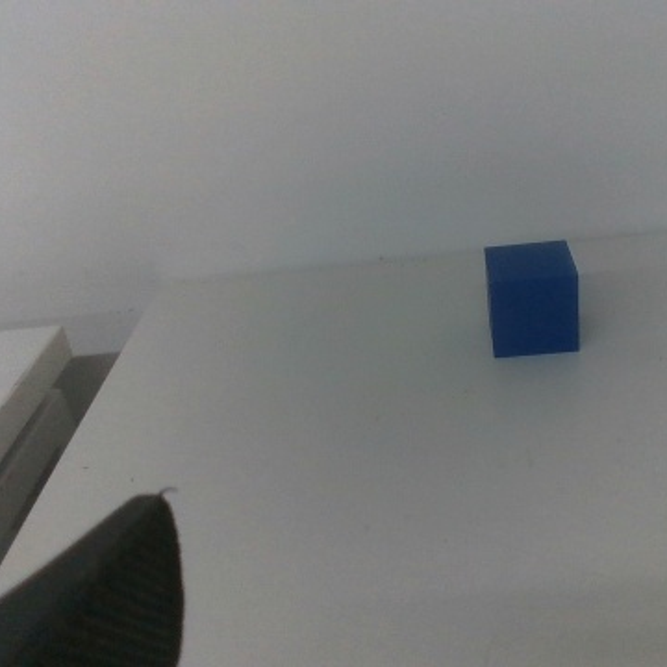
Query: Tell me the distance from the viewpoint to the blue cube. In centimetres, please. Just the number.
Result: 48.8
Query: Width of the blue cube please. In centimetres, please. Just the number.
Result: 5.0
